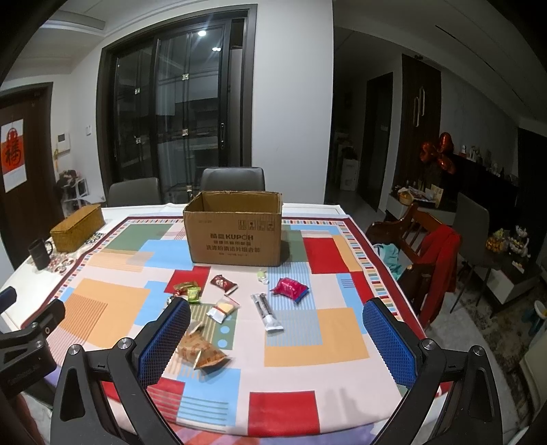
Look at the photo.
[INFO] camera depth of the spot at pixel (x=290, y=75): 1.22 m
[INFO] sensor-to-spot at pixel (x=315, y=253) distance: 0.59 m
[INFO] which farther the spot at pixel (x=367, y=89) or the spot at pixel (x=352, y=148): the spot at pixel (x=352, y=148)
